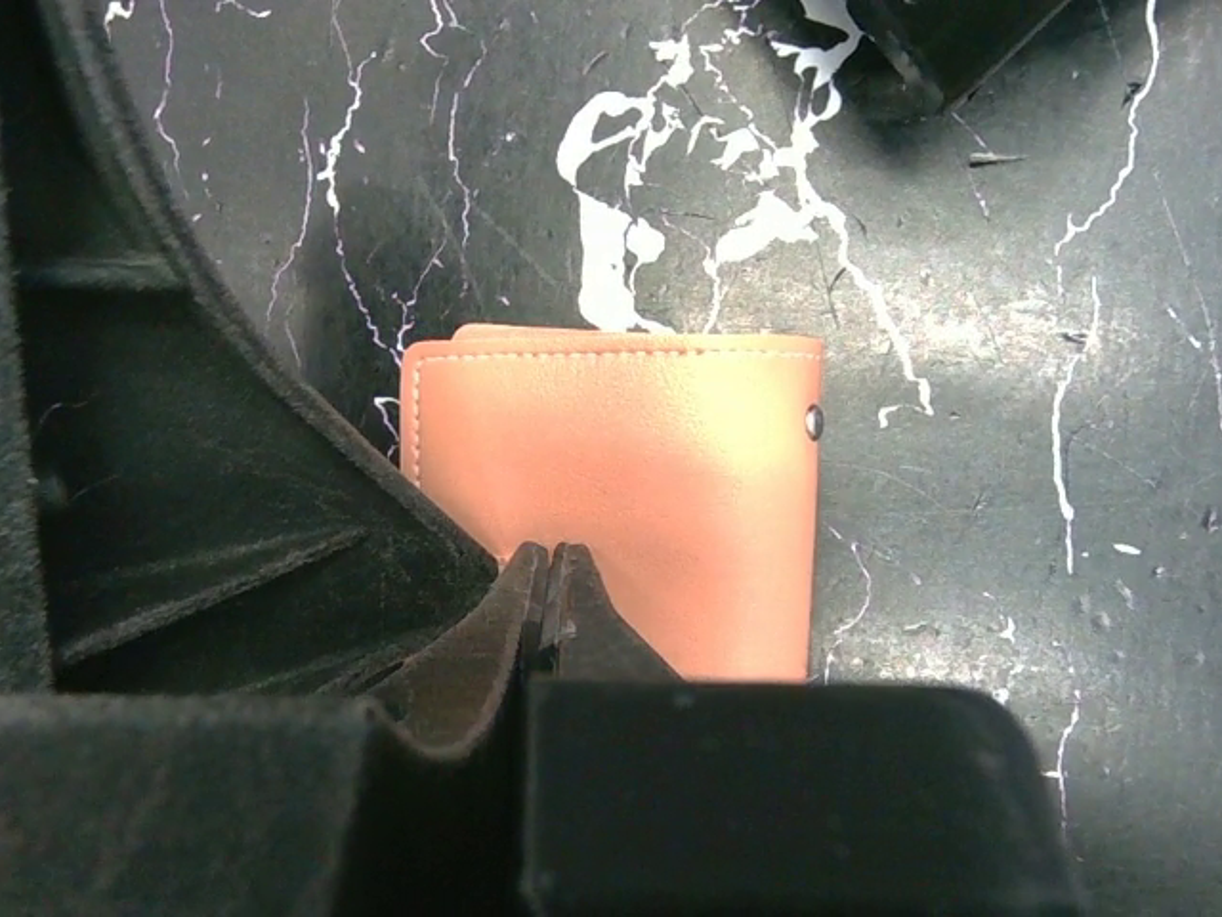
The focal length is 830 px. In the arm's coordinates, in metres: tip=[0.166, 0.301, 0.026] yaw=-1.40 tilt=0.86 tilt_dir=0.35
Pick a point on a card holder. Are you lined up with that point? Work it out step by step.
Card holder: at (623, 444)
Spot straight below the gripper: (573, 549)
Gap right in the picture ≈ 0.013 m
Gap up in the picture ≈ 0.021 m
Picture right, in the arm's axes = (cos(yaw), sin(yaw)) = (cos(-1.40), sin(-1.40)) = (0.170, -0.985)
Picture up, in the arm's axes = (-sin(yaw), cos(yaw)) = (0.985, 0.170)
Move = gap right × picture right + gap up × picture up = 0.013 × (0.170, -0.985) + 0.021 × (0.985, 0.170) = (0.023, -0.009) m
New position = tip + move = (0.166, 0.301) + (0.023, -0.009) = (0.189, 0.292) m
Distance to move = √(0.023² + (-0.009)²) = 0.025 m
Lined up (within 0.02 m)? 0.025 ≥ 0.02, so no
